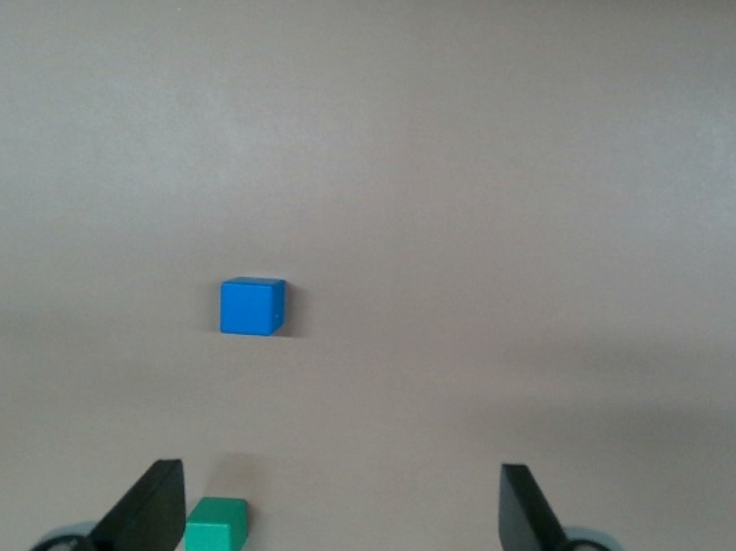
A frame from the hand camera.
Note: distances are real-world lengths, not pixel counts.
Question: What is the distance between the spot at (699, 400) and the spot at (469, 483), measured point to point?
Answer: 24.8 cm

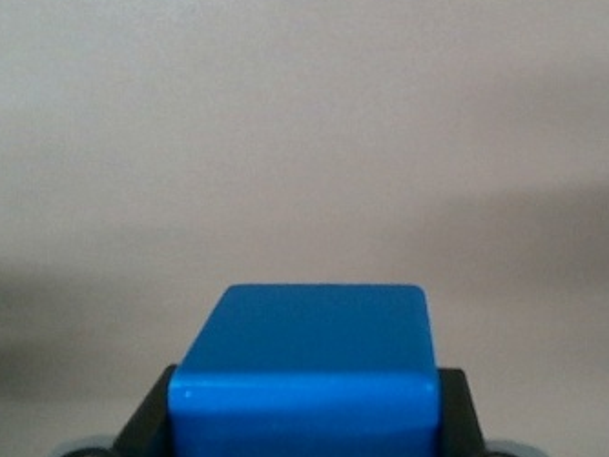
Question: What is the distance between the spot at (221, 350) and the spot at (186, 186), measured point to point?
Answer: 27.2 cm

